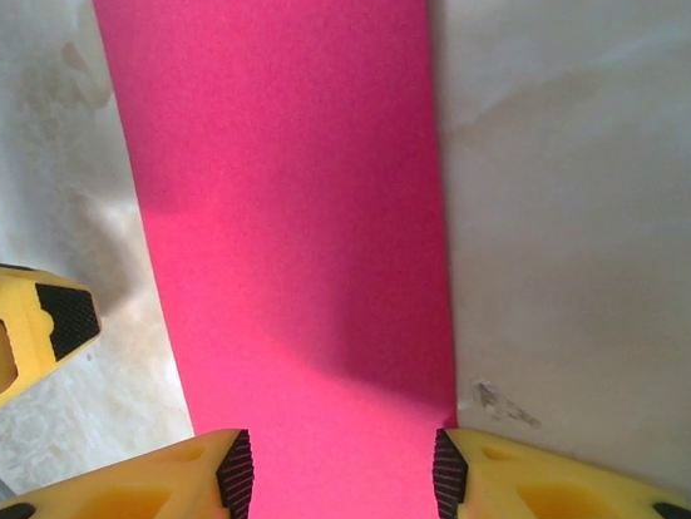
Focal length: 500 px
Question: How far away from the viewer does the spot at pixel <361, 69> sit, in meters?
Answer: The camera is 0.08 m from the spot at pixel <361, 69>.

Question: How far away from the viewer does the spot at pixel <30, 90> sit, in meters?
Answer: The camera is 0.16 m from the spot at pixel <30, 90>.

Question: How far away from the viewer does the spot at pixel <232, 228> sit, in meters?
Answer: The camera is 0.11 m from the spot at pixel <232, 228>.

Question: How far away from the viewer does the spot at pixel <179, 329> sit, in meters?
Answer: The camera is 0.15 m from the spot at pixel <179, 329>.

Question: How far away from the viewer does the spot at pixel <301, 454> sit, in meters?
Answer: The camera is 0.12 m from the spot at pixel <301, 454>.

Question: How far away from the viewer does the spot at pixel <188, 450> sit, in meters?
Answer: The camera is 0.08 m from the spot at pixel <188, 450>.

